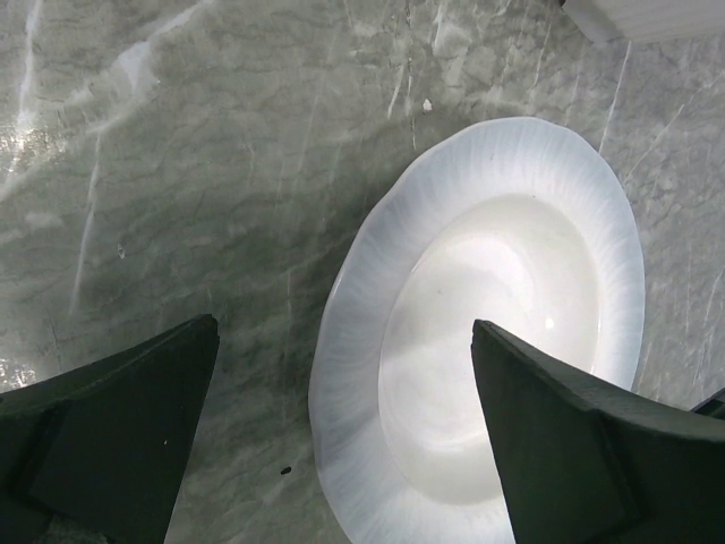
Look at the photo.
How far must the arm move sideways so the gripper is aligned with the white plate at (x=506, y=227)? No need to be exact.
Best guess: 8 cm to the right.

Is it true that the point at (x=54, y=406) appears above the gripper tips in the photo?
No.

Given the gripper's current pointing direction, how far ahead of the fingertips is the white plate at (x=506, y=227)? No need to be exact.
7 cm along the approach axis.

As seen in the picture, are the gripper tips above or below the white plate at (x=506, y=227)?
The gripper tips appear below the white plate at (x=506, y=227) in the picture.

